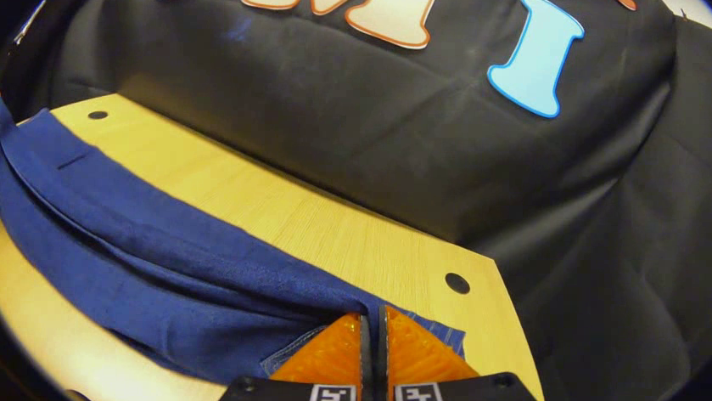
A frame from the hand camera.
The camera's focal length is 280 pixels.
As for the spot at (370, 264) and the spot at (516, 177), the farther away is the spot at (516, 177).
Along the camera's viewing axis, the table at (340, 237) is 43.6cm out.
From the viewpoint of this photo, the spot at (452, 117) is 42.0cm away.
